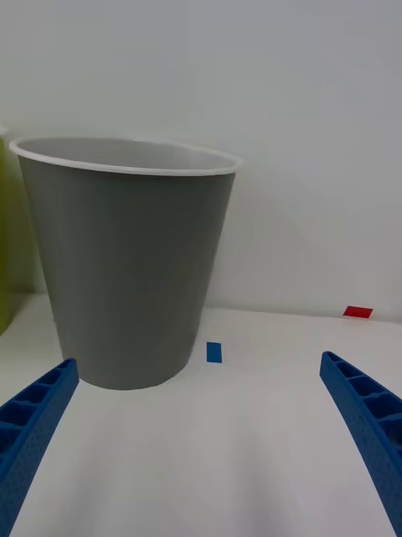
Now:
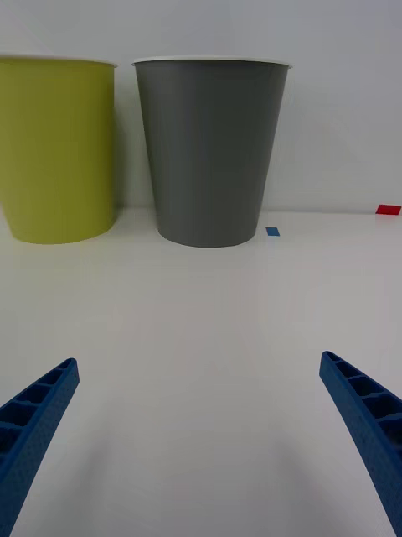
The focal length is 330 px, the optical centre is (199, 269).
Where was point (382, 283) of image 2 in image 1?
[345, 482]
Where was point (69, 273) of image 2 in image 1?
out of view
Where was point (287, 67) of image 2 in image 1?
[234, 174]
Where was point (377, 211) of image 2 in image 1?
[344, 313]
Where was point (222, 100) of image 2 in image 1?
[132, 221]
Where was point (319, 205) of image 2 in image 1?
[277, 303]
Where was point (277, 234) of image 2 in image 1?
[218, 358]
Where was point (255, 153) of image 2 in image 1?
[186, 281]
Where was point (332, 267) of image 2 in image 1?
[281, 439]
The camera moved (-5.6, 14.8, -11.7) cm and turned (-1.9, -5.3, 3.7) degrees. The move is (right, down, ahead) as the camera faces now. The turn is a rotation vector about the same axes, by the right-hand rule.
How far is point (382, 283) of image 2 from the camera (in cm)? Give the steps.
Match in image 1: (345, 482)
Lens distortion: small
With the camera's turn undone = (345, 482) rotated by (1.9, 5.3, -3.7) degrees = (393, 466)
Disparity in y = 466 - 283 = 183 px
Pixels from centre = 466 - 269 = 197 px
Depth = (focal length · move down - pixels from centre · move ahead) / disparity = (330 · 14.8 - 197 · (-11.7)) / 183 = (4884 - (-2304.9)) / 183 = 7188.9 / 183 = 39.3 cm
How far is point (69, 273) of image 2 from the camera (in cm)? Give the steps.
Match in image 1: out of view, so can't triangulate
Depth ≈ 39.3 cm
